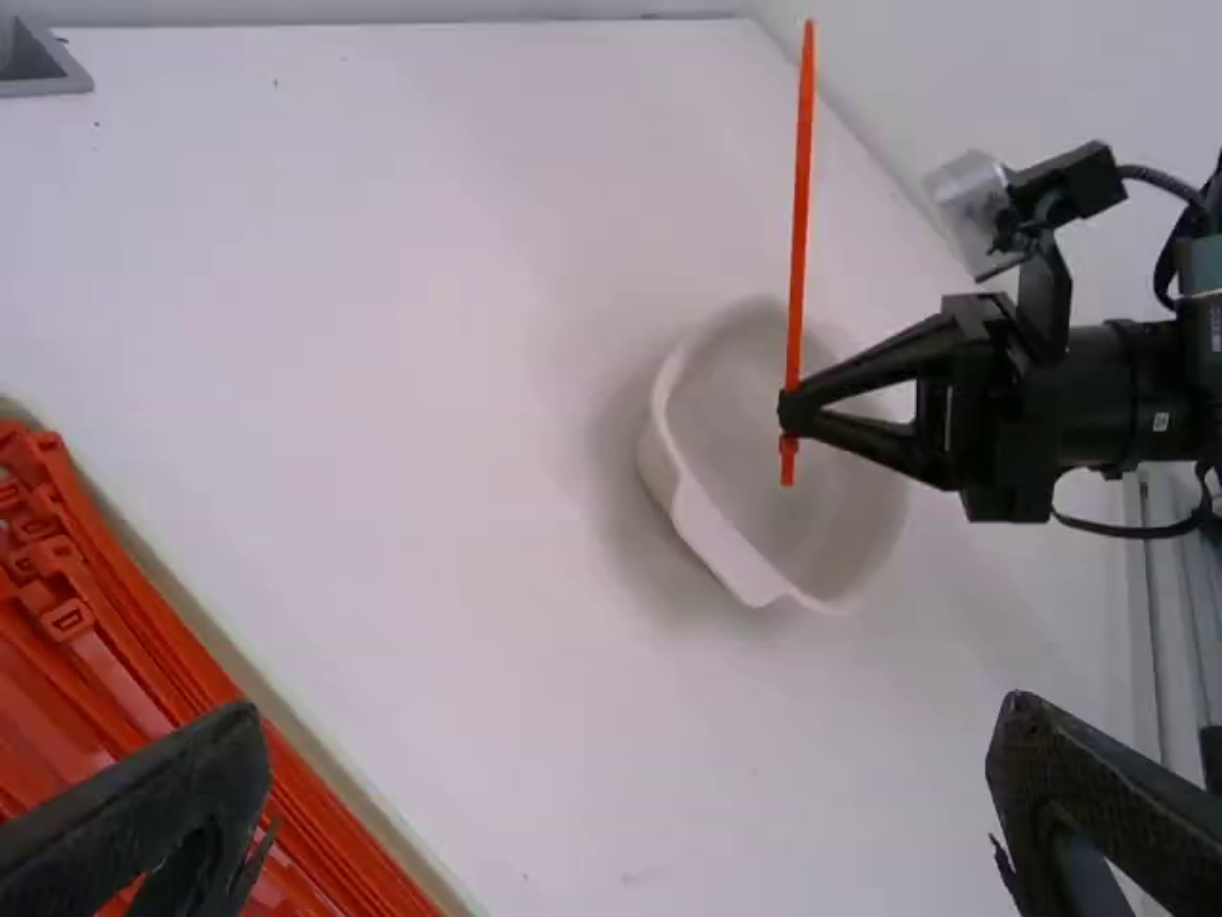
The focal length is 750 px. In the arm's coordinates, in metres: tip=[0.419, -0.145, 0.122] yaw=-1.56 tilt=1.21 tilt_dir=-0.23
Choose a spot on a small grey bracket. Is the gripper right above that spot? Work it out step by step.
Small grey bracket: at (41, 67)
Going straight down, the gripper lands at: (328, 898)
Error right in the picture ~ -0.169 m
Error up in the picture ~ 0.253 m
Picture right, in the arm's axes = (cos(yaw), sin(yaw)) = (cos(-1.56), sin(-1.56)) = (0.011, -1.000)
Picture up, in the arm's axes = (-sin(yaw), cos(yaw)) = (1.000, 0.011)
Move = error right * picture right + error up * picture up = -0.169 * (0.011, -1.000) + 0.253 * (1.000, 0.011) = (0.251, 0.172) m
Target = tip + move = (0.419, -0.145) + (0.251, 0.172) = (0.670, 0.027) m
Length of the move = sqrt(0.251**2 + 0.172**2) = 0.304 m
Lined up (within 0.02 m)? 0.304 >= 0.02, so no
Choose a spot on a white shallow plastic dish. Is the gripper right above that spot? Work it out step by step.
White shallow plastic dish: at (804, 543)
Going straight down, the gripper lands at: (328, 898)
Error right in the picture ~ 0.208 m
Error up in the picture ~ 0.185 m
Picture right, in the arm's axes = (cos(yaw), sin(yaw)) = (cos(-1.56), sin(-1.56)) = (0.011, -1.000)
Picture up, in the arm's axes = (-sin(yaw), cos(yaw)) = (1.000, 0.011)
Move = error right * picture right + error up * picture up = 0.208 * (0.011, -1.000) + 0.185 * (1.000, 0.011) = (0.187, -0.206) m
Target = tip + move = (0.419, -0.145) + (0.187, -0.206) = (0.606, -0.351) m
Length of the move = sqrt(0.187**2 + (-0.206)**2) = 0.278 m
Lined up (within 0.02 m)? 0.278 >= 0.02, so no
